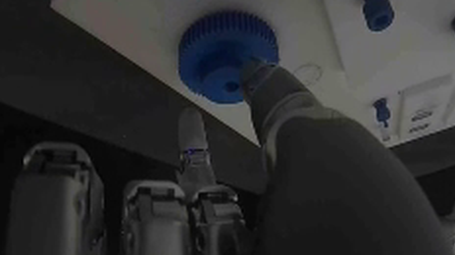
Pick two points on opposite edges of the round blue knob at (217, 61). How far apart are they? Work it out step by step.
True size ~ 5.2 cm
Opposite edges: (191, 91), (257, 18)
Size in the image = sqrt((257 - 191)**2 + (91 - 18)**2) = 98 px
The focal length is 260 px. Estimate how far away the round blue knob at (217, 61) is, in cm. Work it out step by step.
Distance from the camera = focal length * true size / size in the image = 260 * 5.2 / 98 = 13.8 cm
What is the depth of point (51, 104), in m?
0.175
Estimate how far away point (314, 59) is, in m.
0.174
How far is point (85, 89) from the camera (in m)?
0.168
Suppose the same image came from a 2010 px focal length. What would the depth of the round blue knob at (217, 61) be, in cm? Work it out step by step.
Distance from the camera = focal length * true size / size in the image = 2010 * 5.2 / 98 = 106.7 cm
